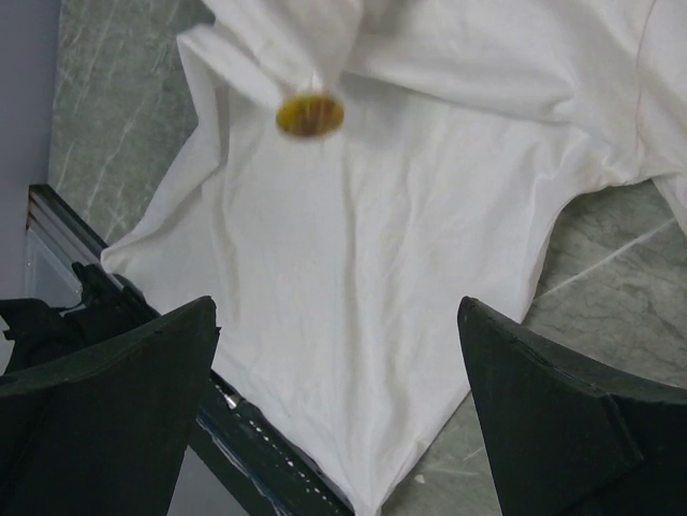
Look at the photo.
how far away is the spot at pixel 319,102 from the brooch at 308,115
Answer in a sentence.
Measured in 3D, the distance from the brooch at 308,115 to the spot at pixel 319,102 is 12 millimetres.

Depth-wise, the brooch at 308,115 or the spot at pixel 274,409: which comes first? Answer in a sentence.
Looking at the brooch at 308,115 and the spot at pixel 274,409, what sits nearer the lens is the brooch at 308,115.

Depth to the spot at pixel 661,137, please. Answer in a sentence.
The camera sees the spot at pixel 661,137 at a depth of 218 millimetres.

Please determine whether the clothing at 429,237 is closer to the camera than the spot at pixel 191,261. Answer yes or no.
Yes.

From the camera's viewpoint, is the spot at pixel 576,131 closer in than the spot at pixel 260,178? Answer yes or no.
Yes.

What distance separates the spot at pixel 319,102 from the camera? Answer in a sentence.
The spot at pixel 319,102 sits 271 millimetres from the camera.

